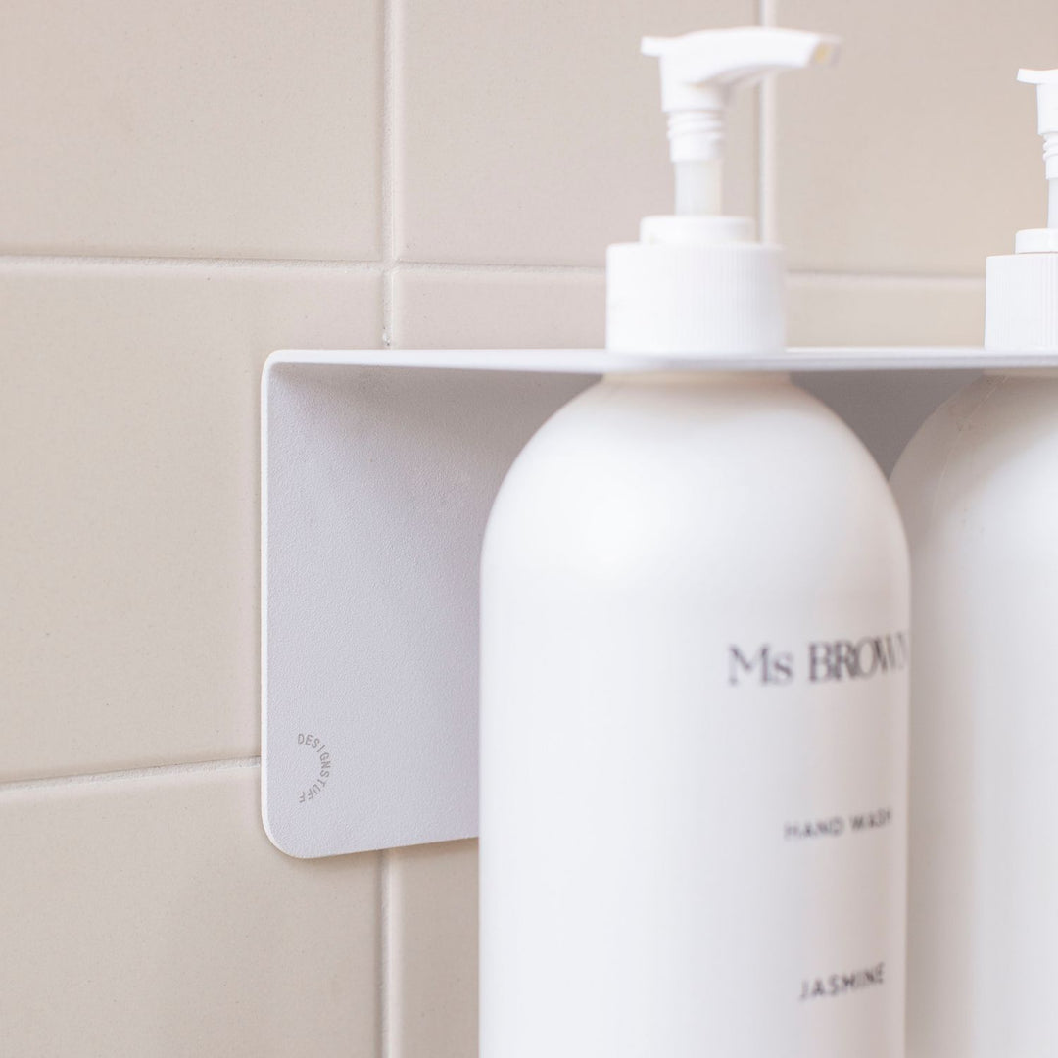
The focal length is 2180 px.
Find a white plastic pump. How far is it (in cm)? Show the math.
Location: (698, 242)
Endpoints: (676, 354), (737, 29)
Size in pixels = sqrt((737 - 676)**2 + (354 - 29)**2) = 331 px
Physical size ~ 5.7 cm
Distance = focal length * physical size / size in pixels = 2180 * 5.7 / 331 = 37.5 cm
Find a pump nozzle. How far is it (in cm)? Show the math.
Location: (712, 90)
Endpoints: (677, 211), (763, 29)
Size in pixels = sqrt((763 - 677)**2 + (211 - 29)**2) = 201 px
Physical size ~ 3.5 cm
Distance = focal length * physical size / size in pixels = 2180 * 3.5 / 201 = 38.0 cm
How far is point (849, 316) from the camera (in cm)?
54.3
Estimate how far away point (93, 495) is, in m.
0.46
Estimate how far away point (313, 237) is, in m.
0.47
